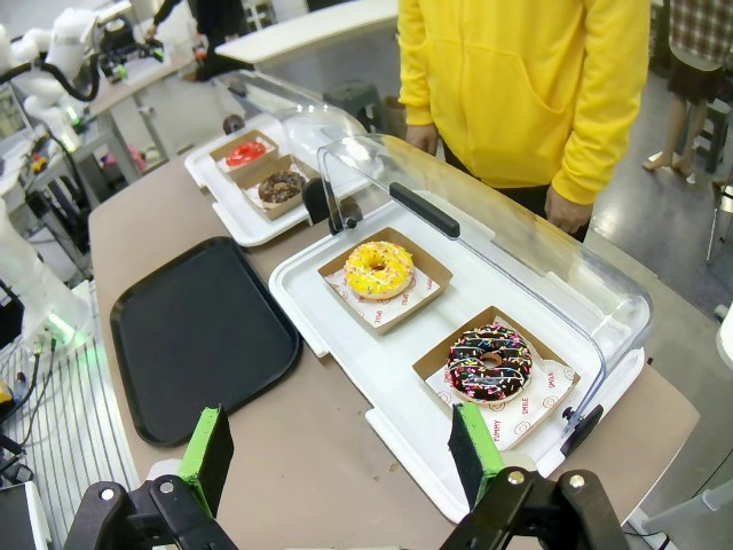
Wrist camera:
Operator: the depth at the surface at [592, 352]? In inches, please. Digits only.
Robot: 16.9
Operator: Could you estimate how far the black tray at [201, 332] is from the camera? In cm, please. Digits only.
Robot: 66.4
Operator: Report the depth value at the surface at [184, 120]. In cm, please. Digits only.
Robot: 242.4
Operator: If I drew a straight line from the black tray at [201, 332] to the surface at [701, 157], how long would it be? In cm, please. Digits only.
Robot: 249.2
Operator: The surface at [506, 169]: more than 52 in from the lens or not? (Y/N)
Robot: N.
